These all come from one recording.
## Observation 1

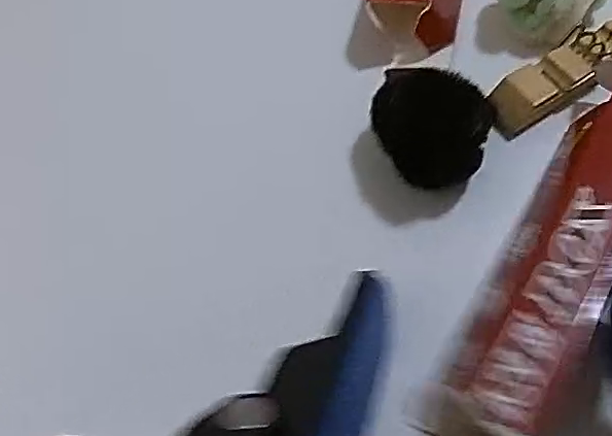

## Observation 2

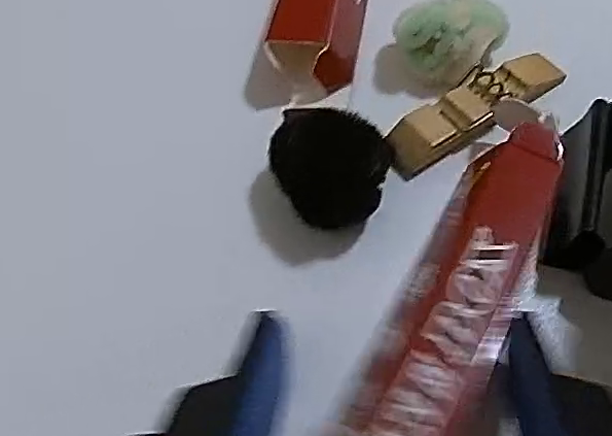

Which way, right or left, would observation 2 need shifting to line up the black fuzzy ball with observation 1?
right
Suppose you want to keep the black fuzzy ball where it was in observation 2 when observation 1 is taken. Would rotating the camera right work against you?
no
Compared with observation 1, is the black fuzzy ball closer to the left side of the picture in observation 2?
yes
